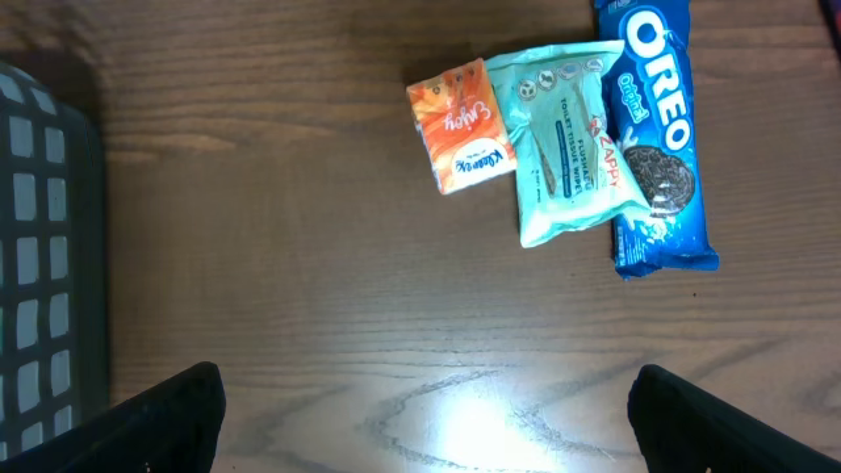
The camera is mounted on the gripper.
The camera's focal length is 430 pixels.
i wonder if the orange packet located at (460, 124) is wider than 3 cm yes
Between the orange packet located at (460, 124) and the blue Oreo pack located at (661, 238), how far is it? 14.5 cm
What's the overall length of the orange packet located at (460, 124)? 7.3 cm
distance camera the orange packet located at (460, 124) 27.1 cm
